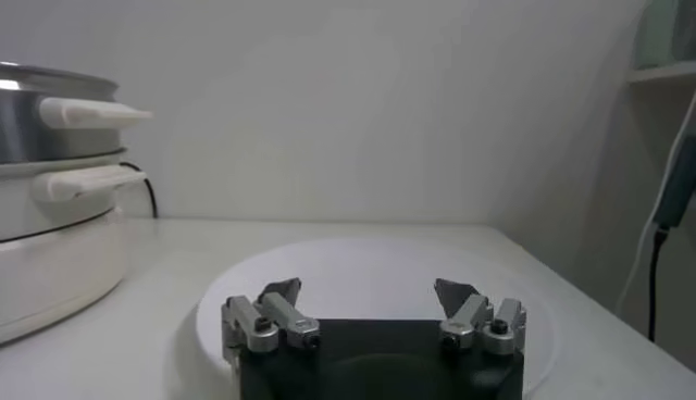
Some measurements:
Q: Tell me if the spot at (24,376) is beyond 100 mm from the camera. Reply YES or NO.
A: YES
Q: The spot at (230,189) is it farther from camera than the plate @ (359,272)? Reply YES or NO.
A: YES
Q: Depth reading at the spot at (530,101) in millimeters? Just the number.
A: 628
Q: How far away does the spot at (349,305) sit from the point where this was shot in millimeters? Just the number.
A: 374
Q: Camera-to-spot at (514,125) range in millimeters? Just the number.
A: 638
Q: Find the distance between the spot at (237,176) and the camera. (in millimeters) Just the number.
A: 654
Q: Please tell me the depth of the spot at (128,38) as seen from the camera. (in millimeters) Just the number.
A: 600
